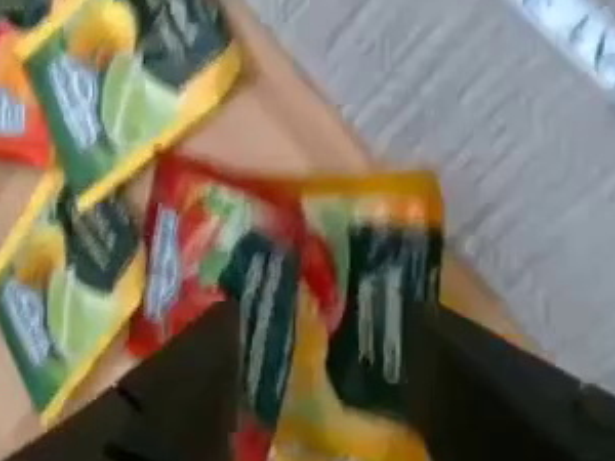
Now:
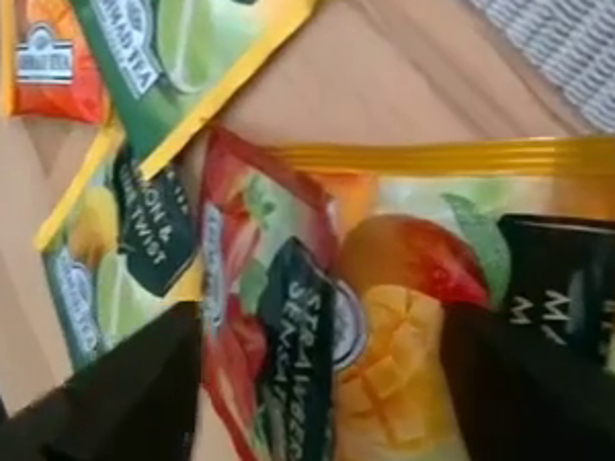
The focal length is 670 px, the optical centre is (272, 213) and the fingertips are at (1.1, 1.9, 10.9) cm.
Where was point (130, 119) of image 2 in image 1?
[74, 164]
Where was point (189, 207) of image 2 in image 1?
[133, 220]
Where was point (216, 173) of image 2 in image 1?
[169, 189]
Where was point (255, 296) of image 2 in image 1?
[216, 270]
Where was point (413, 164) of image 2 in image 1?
[311, 187]
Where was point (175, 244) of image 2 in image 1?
[118, 251]
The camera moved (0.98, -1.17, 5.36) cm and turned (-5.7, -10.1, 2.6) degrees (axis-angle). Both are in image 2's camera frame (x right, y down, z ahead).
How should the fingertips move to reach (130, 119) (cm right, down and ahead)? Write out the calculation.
Same point in image 1: (74, 164)
Lens distortion: small
Without the rotation = (74, 164) rotated by (5.7, 10.1, -2.6) degrees = (192, 105)
Parallax in x = 192 − 130 = 62 px
Pixels from centre = 192 − 272 = -80 px
Depth = (focal length × move right − pixels from centre × move ahead) ÷ parallax = (670 × 0.98 − (-80) × 5.36) ÷ 62 = (656.6 − (-428.8)) ÷ 62 = 1085.4 ÷ 62 = 17.5 cm
Right of the camera = (x − centre x) × depth ÷ focal length = (130 − 272) × 17.5 ÷ 670 = -3.7 cm
Down from the camera = (y − centre y) × depth ÷ focal length = (119 − 213) × 17.5 ÷ 670 = -2.5 cm
From the fingertips = (right, down, depth) − fingertips = (-3.7, -2.5, 17.5) − (1.1, 1.9, 10.9) = (-4.8, -4.4, 6.6) cm
Is that point where the fingertips would close? no
